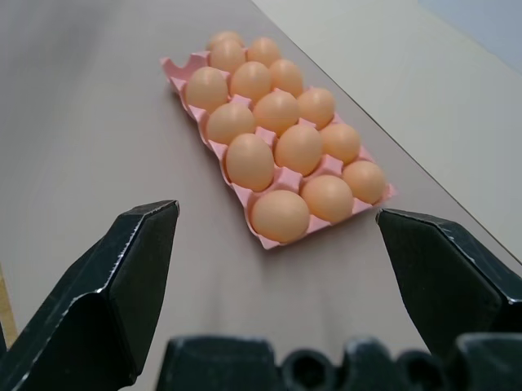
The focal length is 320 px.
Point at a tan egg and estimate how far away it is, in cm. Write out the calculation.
Pixel: (363, 175)
Edges: (354, 162), (378, 200)
Size in the image = sqrt((378 - 354)^2 + (200 - 162)^2) = 45 px
Real size: about 3.8 cm
Depth = focal length * real size / size in the image = 320 * 3.8 / 45 = 27.0 cm
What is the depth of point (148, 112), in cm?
32.3
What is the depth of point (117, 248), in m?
0.064
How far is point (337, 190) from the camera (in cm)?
24.6
